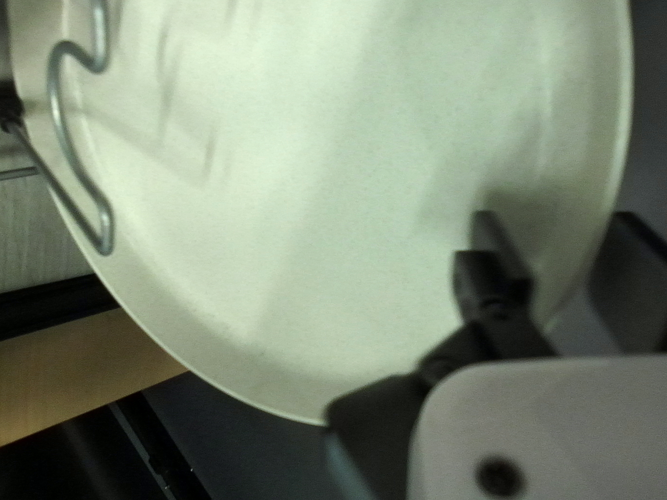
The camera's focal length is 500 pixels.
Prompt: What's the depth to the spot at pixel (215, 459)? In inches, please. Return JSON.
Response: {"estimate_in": 25.7}

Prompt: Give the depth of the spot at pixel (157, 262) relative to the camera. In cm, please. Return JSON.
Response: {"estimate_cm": 26.0}

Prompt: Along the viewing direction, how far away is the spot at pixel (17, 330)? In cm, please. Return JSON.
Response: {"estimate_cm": 31.0}

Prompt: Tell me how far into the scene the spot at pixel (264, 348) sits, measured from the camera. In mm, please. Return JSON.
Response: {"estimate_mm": 237}

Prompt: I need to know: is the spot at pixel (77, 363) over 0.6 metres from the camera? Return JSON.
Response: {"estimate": false}

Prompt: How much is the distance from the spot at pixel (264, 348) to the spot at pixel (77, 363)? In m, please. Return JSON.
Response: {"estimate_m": 0.218}

